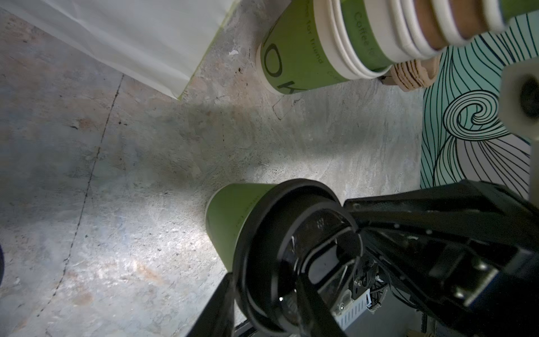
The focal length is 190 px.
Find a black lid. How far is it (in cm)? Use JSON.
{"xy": [298, 222], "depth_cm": 9.8}
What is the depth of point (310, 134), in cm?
27.3
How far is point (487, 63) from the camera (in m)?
0.442
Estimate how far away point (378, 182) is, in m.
0.390
